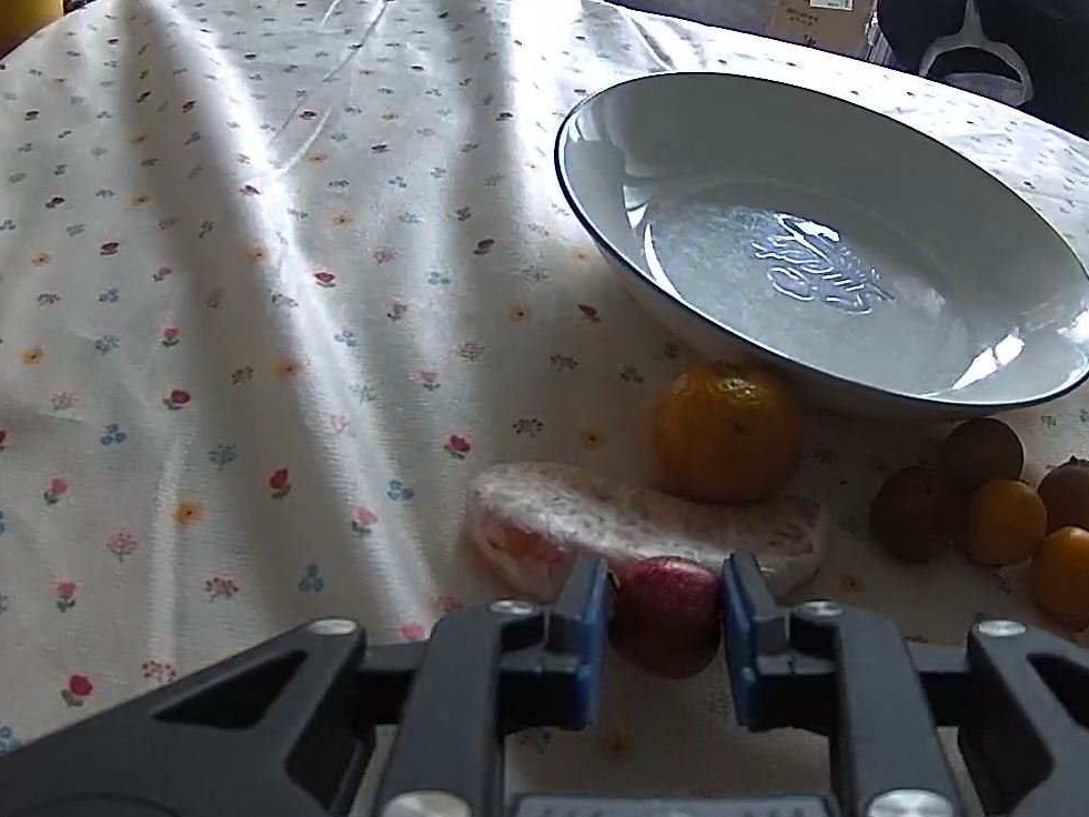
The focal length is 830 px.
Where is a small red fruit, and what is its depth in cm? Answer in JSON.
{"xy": [667, 613], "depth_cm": 12.4}
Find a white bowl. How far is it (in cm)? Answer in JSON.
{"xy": [1060, 380], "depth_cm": 24.1}
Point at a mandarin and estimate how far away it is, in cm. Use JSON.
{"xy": [730, 433], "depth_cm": 19.6}
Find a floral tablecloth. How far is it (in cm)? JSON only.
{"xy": [180, 324], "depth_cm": 21.1}
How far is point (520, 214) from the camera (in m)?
0.28
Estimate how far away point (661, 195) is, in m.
0.31
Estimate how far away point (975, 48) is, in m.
1.13
